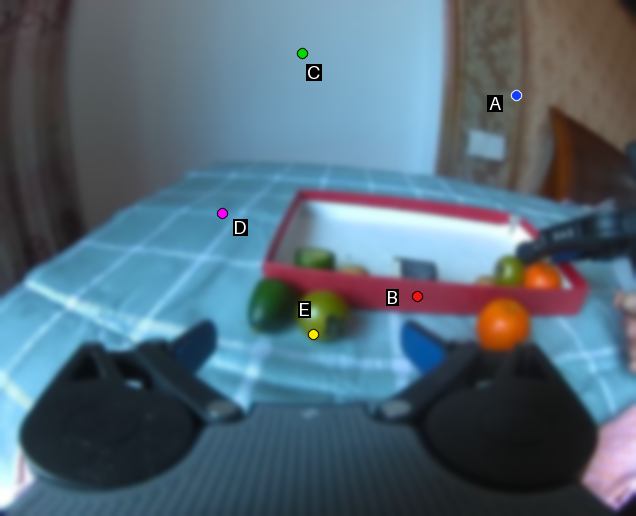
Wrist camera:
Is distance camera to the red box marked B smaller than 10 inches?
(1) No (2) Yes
2
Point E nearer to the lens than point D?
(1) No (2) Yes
2
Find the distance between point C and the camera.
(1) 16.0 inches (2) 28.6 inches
2
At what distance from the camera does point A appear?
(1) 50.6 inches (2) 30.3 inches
2
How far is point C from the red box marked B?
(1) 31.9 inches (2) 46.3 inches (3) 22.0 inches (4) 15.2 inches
1
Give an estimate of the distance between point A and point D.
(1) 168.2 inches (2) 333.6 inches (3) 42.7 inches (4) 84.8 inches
3
